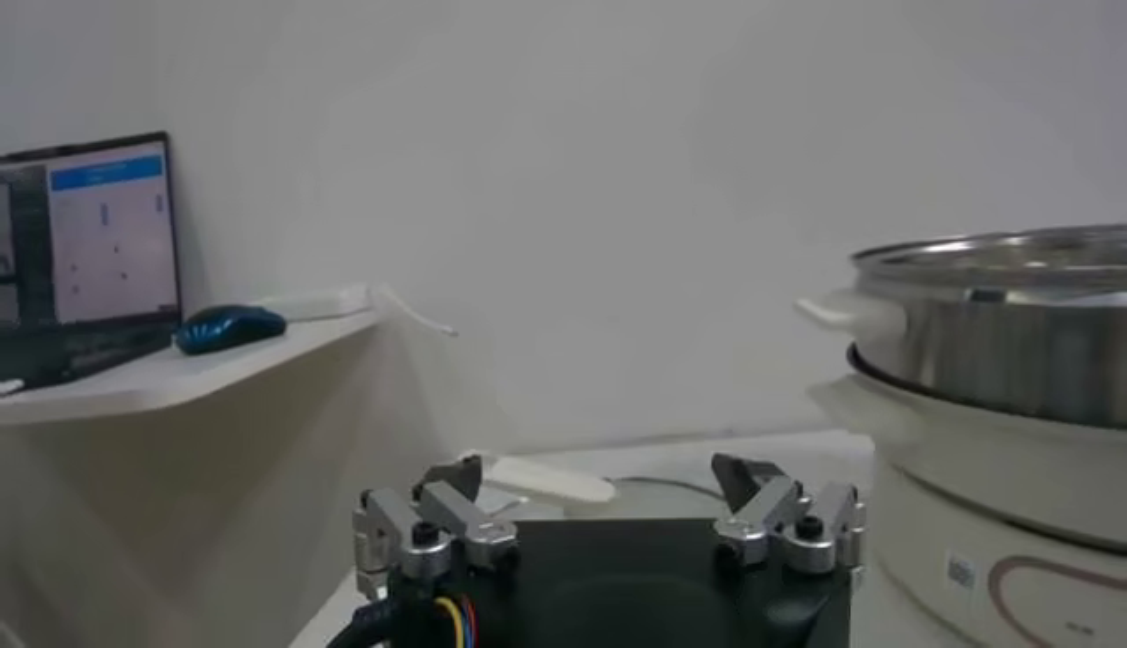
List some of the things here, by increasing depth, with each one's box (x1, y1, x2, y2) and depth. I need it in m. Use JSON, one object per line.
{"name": "white electric steamer pot", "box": [796, 225, 1127, 551], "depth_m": 0.290}
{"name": "white plastic handle", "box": [794, 289, 907, 340], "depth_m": 0.351}
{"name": "white plastic handle", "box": [808, 375, 923, 447], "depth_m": 0.363}
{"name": "blue computer mouse", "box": [174, 305, 287, 356], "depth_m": 0.500}
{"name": "white power strip", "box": [255, 284, 373, 322], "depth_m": 0.653}
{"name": "black laptop", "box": [0, 134, 181, 387], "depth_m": 0.691}

